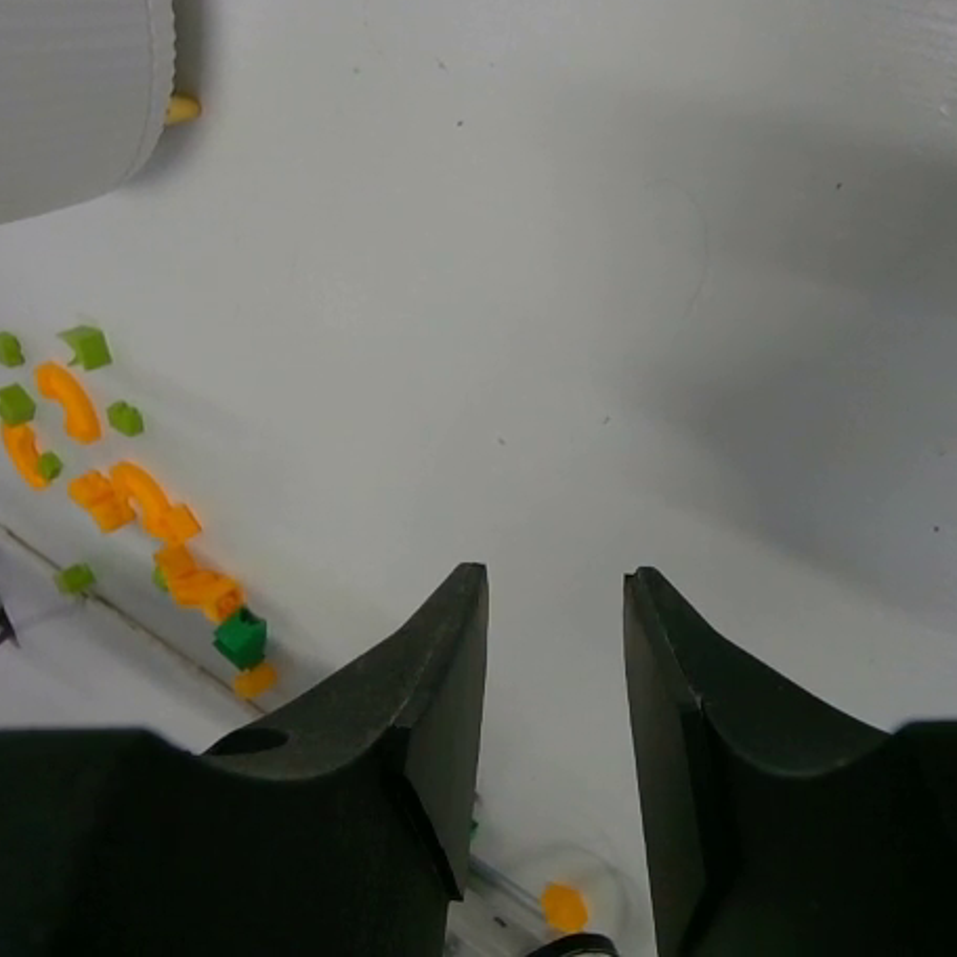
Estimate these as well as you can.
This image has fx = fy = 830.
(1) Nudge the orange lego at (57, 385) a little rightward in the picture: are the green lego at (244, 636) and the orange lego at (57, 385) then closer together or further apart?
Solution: Closer together.
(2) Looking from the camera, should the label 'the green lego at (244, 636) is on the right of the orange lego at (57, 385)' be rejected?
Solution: No.
